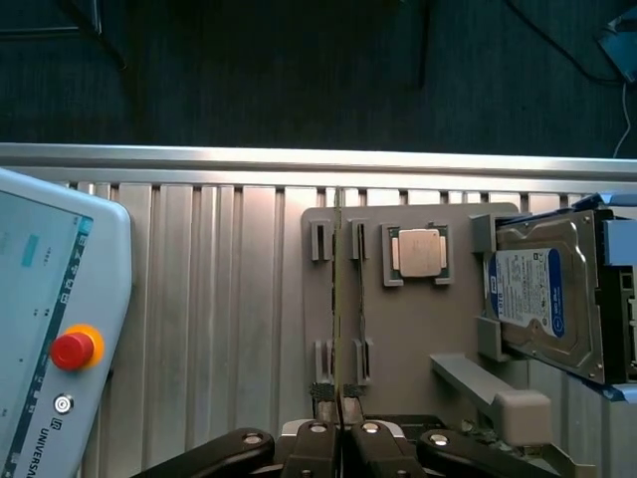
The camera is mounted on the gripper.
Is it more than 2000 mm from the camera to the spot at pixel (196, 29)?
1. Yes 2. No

2

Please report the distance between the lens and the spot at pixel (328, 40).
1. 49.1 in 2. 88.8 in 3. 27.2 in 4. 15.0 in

1

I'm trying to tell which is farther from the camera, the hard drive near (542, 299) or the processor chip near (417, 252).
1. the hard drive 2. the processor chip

2

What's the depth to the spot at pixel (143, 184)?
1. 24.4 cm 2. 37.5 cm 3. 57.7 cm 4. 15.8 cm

2

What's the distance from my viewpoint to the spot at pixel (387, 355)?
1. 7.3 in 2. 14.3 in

2

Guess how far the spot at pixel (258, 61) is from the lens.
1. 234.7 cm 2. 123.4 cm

2

